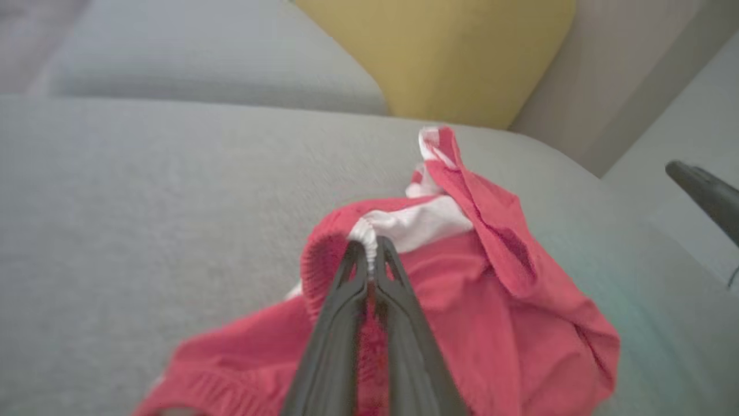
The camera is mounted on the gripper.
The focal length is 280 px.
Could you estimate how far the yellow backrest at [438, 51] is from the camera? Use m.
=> 0.532 m
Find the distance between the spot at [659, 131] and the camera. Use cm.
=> 64.9 cm
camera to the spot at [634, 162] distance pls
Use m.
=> 0.697 m
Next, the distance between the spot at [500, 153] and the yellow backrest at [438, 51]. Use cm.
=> 25.2 cm
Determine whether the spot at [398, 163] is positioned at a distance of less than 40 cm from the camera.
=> yes
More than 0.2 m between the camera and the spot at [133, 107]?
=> yes
